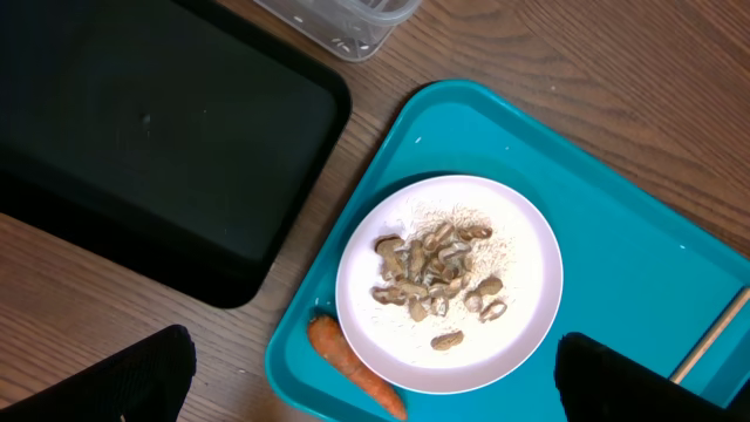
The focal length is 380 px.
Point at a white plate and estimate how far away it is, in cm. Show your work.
Position in the image: (451, 375)
Edge pixels: (336, 284), (561, 284)
Size in the image = 561 − 336 = 225 px
Real size ≈ 18.4 cm
Distance from the camera = focal length × real size ÷ size in the image = 380 × 18.4 ÷ 225 = 31.1 cm
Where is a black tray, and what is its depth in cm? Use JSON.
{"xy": [172, 123], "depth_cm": 28.2}
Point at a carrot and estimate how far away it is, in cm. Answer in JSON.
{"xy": [329, 344], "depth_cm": 29.6}
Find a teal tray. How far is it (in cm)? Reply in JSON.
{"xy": [654, 276], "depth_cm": 34.3}
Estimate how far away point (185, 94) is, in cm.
27.9
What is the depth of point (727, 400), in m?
0.36
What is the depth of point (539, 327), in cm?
32.2
